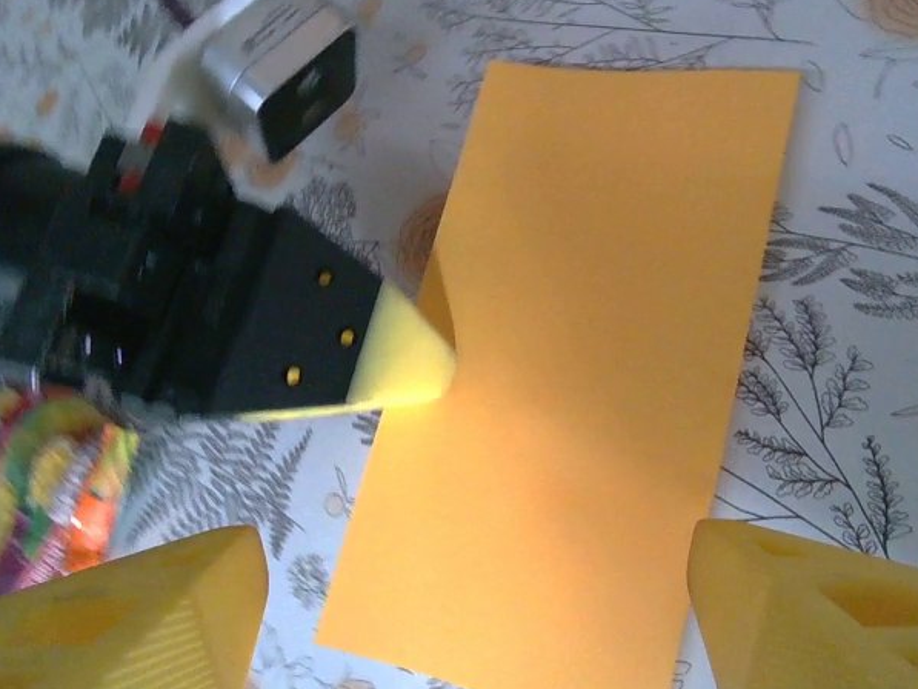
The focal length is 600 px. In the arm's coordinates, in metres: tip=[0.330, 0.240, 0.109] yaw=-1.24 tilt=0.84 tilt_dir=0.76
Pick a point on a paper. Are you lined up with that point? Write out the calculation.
Paper: pixel (532, 502)
Where the gripper would land if lowered straight down: (612, 531)
Gap right in the image ≈ -0.025 m
Gap up in the image ≈ 0.008 m
Image right, in the arm's axes = (cos(yaw), sin(yaw)) = (cos(-1.24), sin(-1.24)) = (0.325, -0.946)
Image up, in the arm's axes = (-sin(yaw), cos(yaw)) = (0.946, 0.325)
Move = gap right × image right + gap up × image up = -0.025 × (0.325, -0.946) + 0.008 × (0.946, 0.325) = (-0.001, 0.026) m
Goal = tip + move = (0.330, 0.240) + (-0.001, 0.026) = (0.329, 0.266) m
Length of the move = √((-0.001)² + 0.026²) = 0.026 m
Lined up (within 0.02 m)? 0.026 ≥ 0.02, so no
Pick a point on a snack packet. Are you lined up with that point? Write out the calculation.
Snack packet: pixel (54, 462)
Where the gripper would land if lowered straight down: (612, 531)
Gap right in the image ≈ -0.224 m
Gap up in the image ≈ 0.027 m
Image right, in the arm's axes = (cos(yaw), sin(yaw)) = (cos(-1.24), sin(-1.24)) = (0.325, -0.946)
Image up, in the arm's axes = (-sin(yaw), cos(yaw)) = (0.946, 0.325)
Move = gap right × image right + gap up × image up = -0.224 × (0.325, -0.946) + 0.027 × (0.946, 0.325) = (-0.047, 0.221) m
Goal = tip + move = (0.330, 0.240) + (-0.047, 0.221) = (0.283, 0.461) m
Length of the move = √((-0.047)² + 0.221²) = 0.226 m
Lined up (within 0.02 m)? 0.226 ≥ 0.02, so no
